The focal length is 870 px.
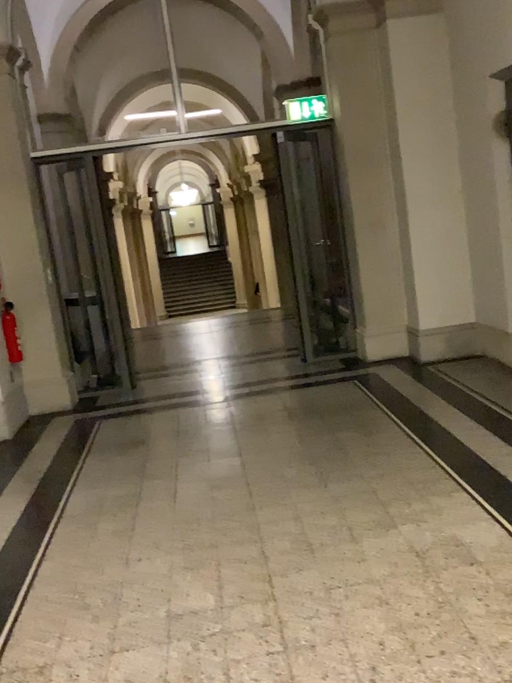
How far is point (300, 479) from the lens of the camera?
465 centimetres

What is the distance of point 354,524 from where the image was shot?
155 inches

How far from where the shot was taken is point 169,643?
3.05 m

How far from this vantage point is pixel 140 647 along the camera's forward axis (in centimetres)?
305

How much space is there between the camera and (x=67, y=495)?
4.86 meters

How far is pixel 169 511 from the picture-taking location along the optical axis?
441cm

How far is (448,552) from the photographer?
3.47 meters

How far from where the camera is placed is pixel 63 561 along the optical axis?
3.94 m
